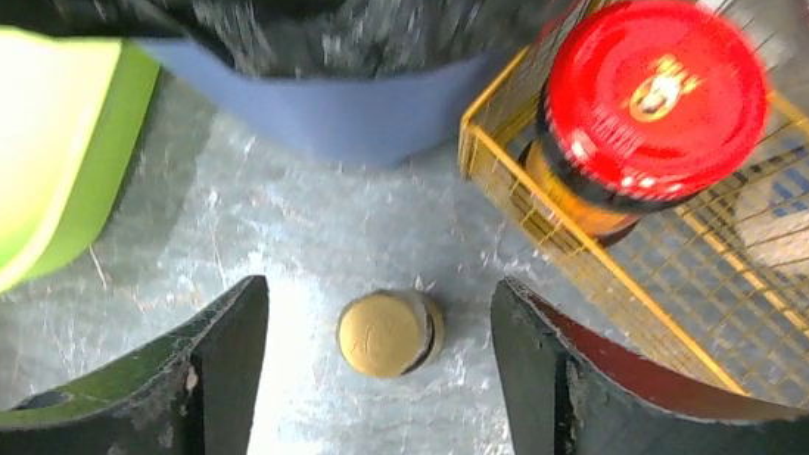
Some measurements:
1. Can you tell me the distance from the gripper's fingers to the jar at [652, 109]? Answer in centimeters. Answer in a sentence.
Measured from the fingertips, the jar at [652, 109] is 10.2 centimeters away.
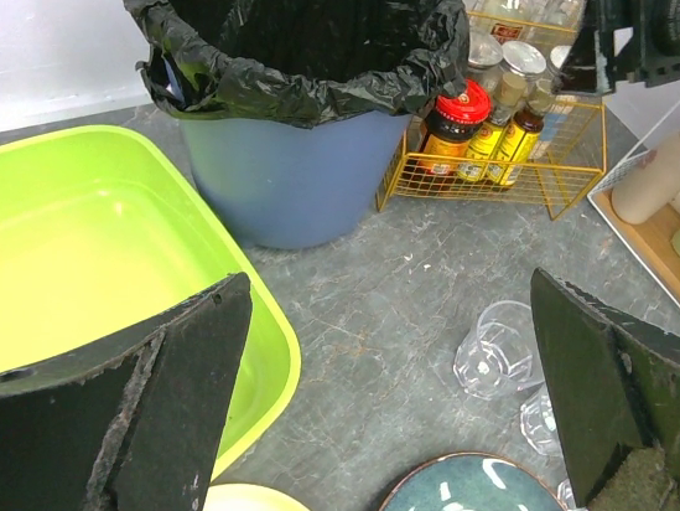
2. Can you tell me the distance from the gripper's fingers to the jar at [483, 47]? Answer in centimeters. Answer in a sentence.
Measured from the fingertips, the jar at [483, 47] is 44.9 centimeters away.
